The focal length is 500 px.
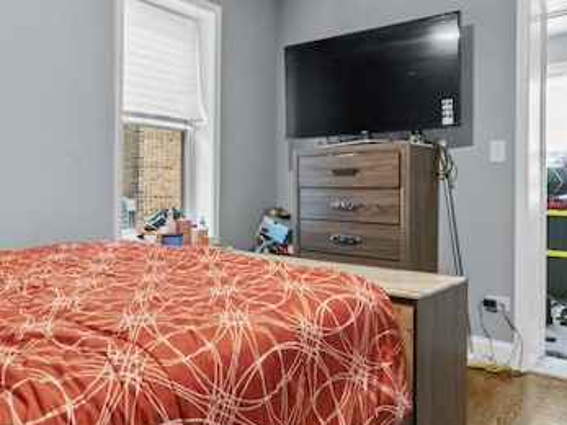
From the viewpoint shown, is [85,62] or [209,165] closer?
[85,62]

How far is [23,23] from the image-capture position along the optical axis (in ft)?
7.43

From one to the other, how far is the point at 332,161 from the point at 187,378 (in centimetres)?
237

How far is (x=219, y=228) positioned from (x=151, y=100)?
3.20ft

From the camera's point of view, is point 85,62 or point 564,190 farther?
point 564,190

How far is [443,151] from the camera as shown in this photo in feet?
10.2

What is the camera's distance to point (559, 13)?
9.93 ft

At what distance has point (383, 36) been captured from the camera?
10.2 feet

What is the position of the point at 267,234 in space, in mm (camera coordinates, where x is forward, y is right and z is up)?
(3687, -132, -157)

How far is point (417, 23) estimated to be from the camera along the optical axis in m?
2.99

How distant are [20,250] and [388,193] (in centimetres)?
188

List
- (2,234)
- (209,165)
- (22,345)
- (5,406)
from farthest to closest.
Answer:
(209,165) → (2,234) → (22,345) → (5,406)

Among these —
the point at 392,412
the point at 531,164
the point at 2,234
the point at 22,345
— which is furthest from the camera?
the point at 531,164

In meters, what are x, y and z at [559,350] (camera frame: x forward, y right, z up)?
(3.24, 1.65, -0.83)

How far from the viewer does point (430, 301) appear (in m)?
1.43

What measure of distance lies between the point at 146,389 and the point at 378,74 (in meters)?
2.78

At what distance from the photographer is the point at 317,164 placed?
3133 mm

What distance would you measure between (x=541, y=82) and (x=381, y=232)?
1226 mm

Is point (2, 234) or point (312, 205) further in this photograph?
point (312, 205)

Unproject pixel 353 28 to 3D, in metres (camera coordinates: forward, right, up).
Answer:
(3.49, 0.48, 1.28)

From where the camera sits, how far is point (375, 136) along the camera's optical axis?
3381 mm

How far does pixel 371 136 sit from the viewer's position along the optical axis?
11.1 ft

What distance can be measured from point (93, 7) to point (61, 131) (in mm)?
710
